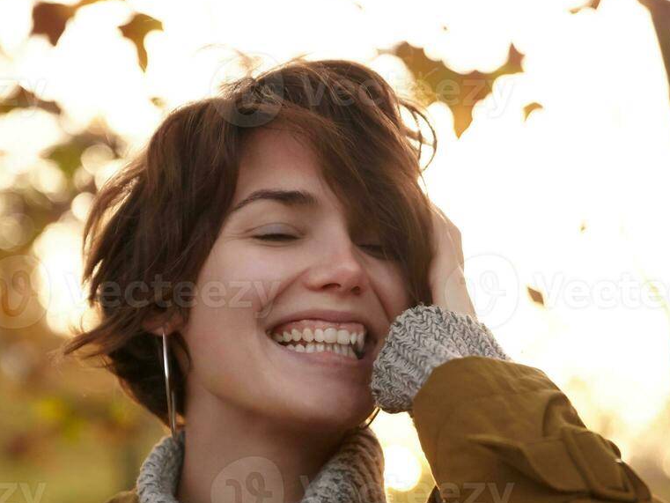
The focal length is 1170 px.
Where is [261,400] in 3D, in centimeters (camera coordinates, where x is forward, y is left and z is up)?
(220, 14, -28)

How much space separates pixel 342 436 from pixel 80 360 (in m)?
0.72

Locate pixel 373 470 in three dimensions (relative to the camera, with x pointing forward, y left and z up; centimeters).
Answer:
(225, -7, -42)

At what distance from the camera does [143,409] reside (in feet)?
9.18

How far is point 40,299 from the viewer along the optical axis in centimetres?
668

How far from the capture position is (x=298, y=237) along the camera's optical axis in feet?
7.47

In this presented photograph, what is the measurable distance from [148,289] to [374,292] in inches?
19.4

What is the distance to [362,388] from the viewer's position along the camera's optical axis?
2203mm

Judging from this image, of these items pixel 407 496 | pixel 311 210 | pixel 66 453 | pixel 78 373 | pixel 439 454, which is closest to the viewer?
pixel 439 454

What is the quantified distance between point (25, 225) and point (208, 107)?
4.08 m

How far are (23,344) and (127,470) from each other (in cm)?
588

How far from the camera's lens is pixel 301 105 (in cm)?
241

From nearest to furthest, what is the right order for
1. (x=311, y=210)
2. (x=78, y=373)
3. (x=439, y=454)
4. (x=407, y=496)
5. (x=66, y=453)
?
1. (x=439, y=454)
2. (x=311, y=210)
3. (x=407, y=496)
4. (x=78, y=373)
5. (x=66, y=453)

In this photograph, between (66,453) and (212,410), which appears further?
(66,453)

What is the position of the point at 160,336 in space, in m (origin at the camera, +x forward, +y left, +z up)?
(2.56, 0.38, -0.19)

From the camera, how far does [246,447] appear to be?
2314mm

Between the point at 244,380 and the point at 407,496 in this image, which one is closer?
the point at 244,380

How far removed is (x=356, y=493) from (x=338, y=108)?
79cm

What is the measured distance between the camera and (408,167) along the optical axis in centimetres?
241

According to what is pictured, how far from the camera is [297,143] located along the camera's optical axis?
2361mm

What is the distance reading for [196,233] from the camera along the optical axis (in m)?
2.35

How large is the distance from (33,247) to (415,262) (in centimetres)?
397

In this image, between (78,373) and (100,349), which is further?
(78,373)
